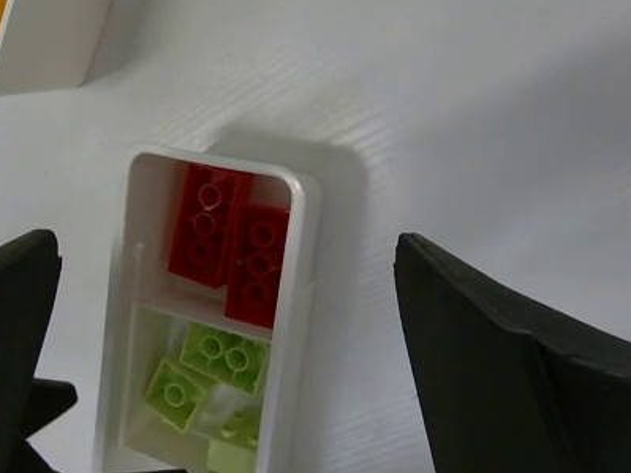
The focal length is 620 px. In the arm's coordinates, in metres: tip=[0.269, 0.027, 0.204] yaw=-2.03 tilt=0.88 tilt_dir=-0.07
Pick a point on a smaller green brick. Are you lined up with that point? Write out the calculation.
Smaller green brick: at (231, 451)
Where the gripper would land if lowered vertically: (392, 180)
Error right in the image ≈ -0.074 m
Error up in the image ≈ -0.145 m
Image right, in the arm's axes = (cos(yaw), sin(yaw)) = (cos(-2.03), sin(-2.03)) = (-0.443, -0.896)
Image up, in the arm's axes = (-sin(yaw), cos(yaw)) = (0.896, -0.443)
Move = error right * image right + error up * image up = -0.074 * (-0.443, -0.896) + (-0.145) * (0.896, -0.443) = (-0.097, 0.131) m
Target = tip + move = (0.269, 0.027) + (-0.097, 0.131) = (0.172, 0.158) m
Distance to move = sqrt((-0.097)^2 + 0.131^2) = 0.163 m
Lined up (within 0.02 m)? 0.163 >= 0.02, so no
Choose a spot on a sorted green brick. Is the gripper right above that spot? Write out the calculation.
Sorted green brick: at (225, 356)
Where the gripper would land if lowered vertically: (392, 180)
Error right in the image ≈ -0.086 m
Error up in the image ≈ -0.101 m
Image right, in the arm's axes = (cos(yaw), sin(yaw)) = (cos(-2.03), sin(-2.03)) = (-0.443, -0.896)
Image up, in the arm's axes = (-sin(yaw), cos(yaw)) = (0.896, -0.443)
Move = error right * image right + error up * image up = -0.086 * (-0.443, -0.896) + (-0.101) * (0.896, -0.443) = (-0.052, 0.122) m
Target = tip + move = (0.269, 0.027) + (-0.052, 0.122) = (0.217, 0.149) m
Distance to move = sqrt((-0.052)^2 + 0.122^2) = 0.133 m
Lined up (within 0.02 m)? 0.133 >= 0.02, so no
